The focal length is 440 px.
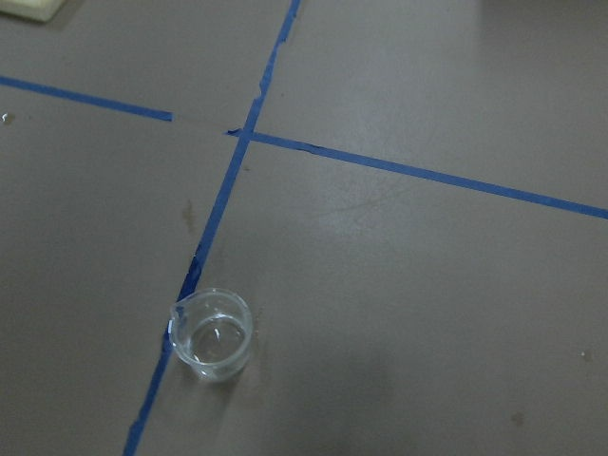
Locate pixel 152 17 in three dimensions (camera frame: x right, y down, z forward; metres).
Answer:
(-0.164, -0.224, 0.471)

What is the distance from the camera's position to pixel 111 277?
336mm

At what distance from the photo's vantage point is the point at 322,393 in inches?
12.22

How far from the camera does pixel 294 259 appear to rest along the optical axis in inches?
13.99

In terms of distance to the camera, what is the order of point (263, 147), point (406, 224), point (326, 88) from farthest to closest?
point (326, 88)
point (263, 147)
point (406, 224)

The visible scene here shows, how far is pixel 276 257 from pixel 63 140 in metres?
0.221

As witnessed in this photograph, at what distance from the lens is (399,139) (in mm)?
421

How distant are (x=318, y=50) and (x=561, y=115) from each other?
0.261m

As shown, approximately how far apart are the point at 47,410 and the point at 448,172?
0.369 meters

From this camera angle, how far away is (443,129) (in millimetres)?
430

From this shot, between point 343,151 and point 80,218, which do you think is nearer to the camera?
point 80,218

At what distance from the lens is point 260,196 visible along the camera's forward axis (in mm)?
380

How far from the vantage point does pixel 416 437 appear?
0.992 ft

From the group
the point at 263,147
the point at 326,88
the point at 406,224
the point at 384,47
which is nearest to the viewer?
the point at 406,224

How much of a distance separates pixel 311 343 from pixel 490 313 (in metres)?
0.145

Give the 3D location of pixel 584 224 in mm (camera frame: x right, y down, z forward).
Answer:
(251, -2, 393)

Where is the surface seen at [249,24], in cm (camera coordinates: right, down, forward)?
(-6.1, -22.0, 47.8)

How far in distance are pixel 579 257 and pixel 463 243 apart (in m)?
0.102

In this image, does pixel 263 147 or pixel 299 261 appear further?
pixel 263 147

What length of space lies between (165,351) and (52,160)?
0.200 m

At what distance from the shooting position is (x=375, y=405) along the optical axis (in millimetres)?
310

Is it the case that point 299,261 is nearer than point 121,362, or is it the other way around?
point 121,362

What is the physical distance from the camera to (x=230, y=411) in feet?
0.986
